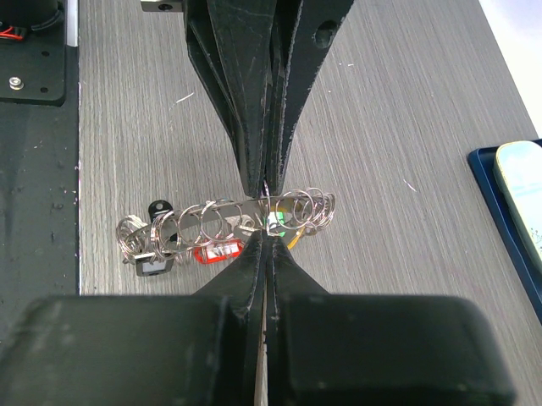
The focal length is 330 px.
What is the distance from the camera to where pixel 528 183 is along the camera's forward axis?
48.4cm

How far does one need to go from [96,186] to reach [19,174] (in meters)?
0.058

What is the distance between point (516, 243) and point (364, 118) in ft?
0.866

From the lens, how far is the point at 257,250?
0.119 meters

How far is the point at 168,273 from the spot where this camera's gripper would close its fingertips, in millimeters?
170

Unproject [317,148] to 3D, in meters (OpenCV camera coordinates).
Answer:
(0.053, -0.064, 0.390)

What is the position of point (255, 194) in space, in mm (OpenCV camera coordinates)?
(-8, -4, 158)

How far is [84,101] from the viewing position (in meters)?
0.311

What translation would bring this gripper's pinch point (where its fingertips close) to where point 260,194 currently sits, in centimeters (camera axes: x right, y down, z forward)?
(-0.3, -2.2, 0.9)

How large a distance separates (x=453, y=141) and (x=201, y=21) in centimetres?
46.0

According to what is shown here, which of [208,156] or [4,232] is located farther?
[208,156]

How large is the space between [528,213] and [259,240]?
48.6cm

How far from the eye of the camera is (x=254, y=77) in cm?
11.4

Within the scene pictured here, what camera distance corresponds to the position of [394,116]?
45.4 cm

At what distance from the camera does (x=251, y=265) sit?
0.104 metres

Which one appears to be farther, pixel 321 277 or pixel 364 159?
pixel 364 159

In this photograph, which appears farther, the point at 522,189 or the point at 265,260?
the point at 522,189

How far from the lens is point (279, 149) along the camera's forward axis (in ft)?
0.458

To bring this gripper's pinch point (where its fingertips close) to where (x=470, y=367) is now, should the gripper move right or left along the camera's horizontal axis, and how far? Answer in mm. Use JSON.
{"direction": "right", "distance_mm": 21}

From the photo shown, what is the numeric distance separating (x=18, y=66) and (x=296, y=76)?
0.304 meters

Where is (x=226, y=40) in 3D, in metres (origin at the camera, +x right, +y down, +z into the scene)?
(-0.014, -0.050, 0.102)

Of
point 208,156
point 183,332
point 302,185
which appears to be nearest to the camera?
point 183,332

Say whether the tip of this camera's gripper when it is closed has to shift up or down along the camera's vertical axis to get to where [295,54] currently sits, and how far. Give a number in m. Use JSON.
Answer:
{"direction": "up", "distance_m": 0.068}

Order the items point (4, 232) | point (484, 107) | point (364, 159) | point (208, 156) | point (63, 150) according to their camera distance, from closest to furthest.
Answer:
point (4, 232)
point (63, 150)
point (208, 156)
point (364, 159)
point (484, 107)

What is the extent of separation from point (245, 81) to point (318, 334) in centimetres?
9.9

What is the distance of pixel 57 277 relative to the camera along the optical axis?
0.849ft

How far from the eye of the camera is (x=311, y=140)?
15.36 inches
